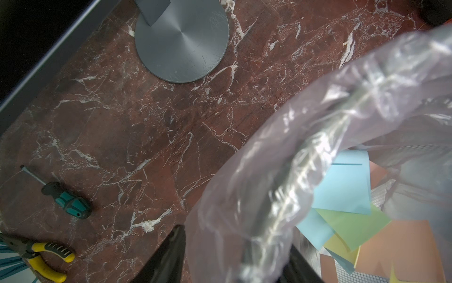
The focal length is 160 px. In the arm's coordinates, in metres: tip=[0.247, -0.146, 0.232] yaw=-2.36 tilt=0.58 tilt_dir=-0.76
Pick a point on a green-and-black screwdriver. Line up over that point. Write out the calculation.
Green-and-black screwdriver: at (68, 203)
Where the gripper would land: (227, 180)
Gap right in the image ≈ -0.301 m
Gap up in the image ≈ -0.038 m
Image right, in the arm's axes = (cos(yaw), sin(yaw)) = (cos(-2.36), sin(-2.36)) = (-0.710, -0.704)
Image up, in the arm's axes = (-sin(yaw), cos(yaw)) = (0.704, -0.710)
Move = gap right × image right + gap up × image up = -0.301 × (-0.710, -0.704) + (-0.038) × (0.704, -0.710) = (0.187, 0.239) m
Goal = tip + move = (0.247, -0.146) + (0.187, 0.239) = (0.434, 0.093) m
Distance to move = √(0.187² + 0.239²) = 0.303 m
Lined up before the move (within 0.02 m)? 0.303 ≥ 0.02, so no
